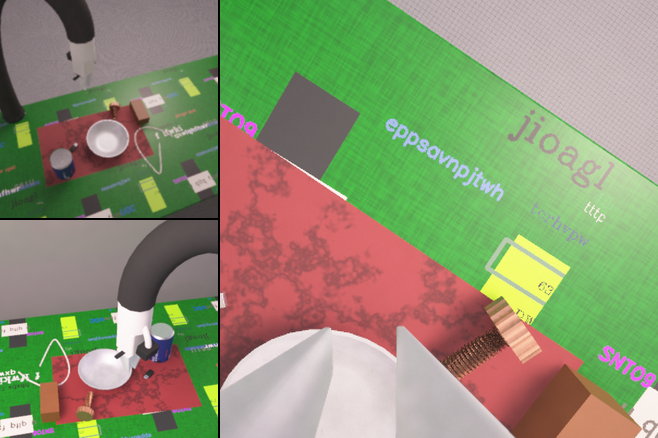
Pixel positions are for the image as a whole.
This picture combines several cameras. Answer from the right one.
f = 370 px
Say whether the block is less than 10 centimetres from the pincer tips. No
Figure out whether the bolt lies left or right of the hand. Right
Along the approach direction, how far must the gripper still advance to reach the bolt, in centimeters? Approx. 15.4 centimetres
